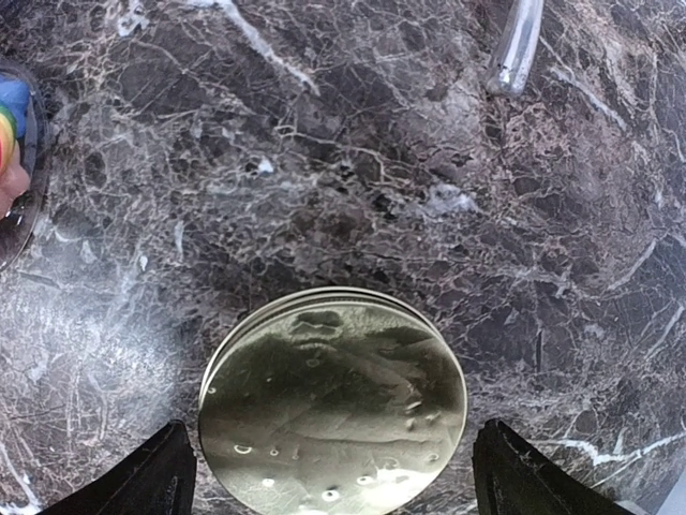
The picture puts the spot at pixel 366,252 at a depth of one hundred six millimetres.
The distance from the camera to the spot at pixel 191,99 is ninety-four millimetres.
The real-world distance between the spot at pixel 550,347 and the spot at pixel 384,416 is approximately seventy-two millimetres.
The Euclidean distance from the spot at pixel 93,238 to the spot at pixel 366,252 measures eighty-two millimetres.
The spot at pixel 251,249 lies at roughly one hundred one millimetres from the camera.
